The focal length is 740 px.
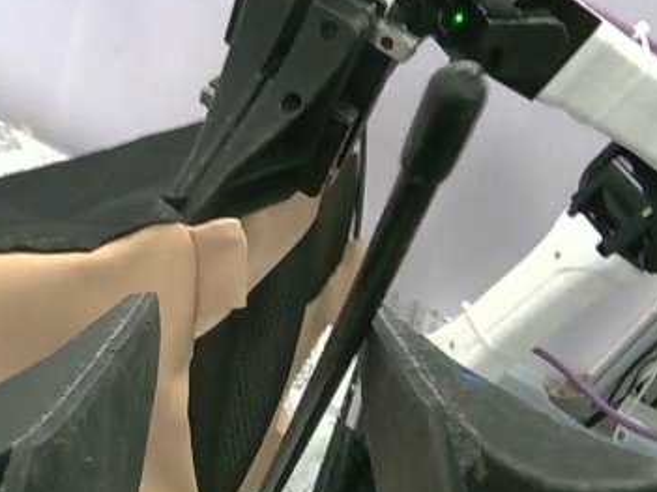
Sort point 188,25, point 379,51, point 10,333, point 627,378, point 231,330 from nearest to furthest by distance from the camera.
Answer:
point 10,333 < point 379,51 < point 231,330 < point 188,25 < point 627,378

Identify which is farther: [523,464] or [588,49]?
[588,49]

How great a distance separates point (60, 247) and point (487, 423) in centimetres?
23.3

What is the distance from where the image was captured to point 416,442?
0.095 m

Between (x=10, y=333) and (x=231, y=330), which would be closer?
(x=10, y=333)

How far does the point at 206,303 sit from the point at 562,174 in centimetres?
65.1

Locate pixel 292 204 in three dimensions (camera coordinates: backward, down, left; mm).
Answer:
(-352, -20, 18)

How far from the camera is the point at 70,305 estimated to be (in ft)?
0.923

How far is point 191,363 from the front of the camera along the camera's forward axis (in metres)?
0.306

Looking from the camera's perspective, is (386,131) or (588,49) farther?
(386,131)

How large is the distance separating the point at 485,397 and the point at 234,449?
0.895 ft

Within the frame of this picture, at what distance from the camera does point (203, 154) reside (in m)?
0.301

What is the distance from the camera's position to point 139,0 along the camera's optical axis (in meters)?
0.870

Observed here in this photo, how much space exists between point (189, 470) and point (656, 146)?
0.346 meters

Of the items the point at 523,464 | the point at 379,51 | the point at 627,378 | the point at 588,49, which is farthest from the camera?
the point at 627,378

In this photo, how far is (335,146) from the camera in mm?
332

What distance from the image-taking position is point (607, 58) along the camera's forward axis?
41.4cm

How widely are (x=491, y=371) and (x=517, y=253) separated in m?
0.322

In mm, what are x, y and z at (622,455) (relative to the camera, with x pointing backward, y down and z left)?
(-74, 20, -28)

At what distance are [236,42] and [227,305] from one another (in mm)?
110

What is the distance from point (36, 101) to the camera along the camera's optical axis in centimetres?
97.1

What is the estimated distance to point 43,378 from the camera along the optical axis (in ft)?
0.312

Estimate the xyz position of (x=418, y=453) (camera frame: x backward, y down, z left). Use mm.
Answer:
(-94, 26, -11)
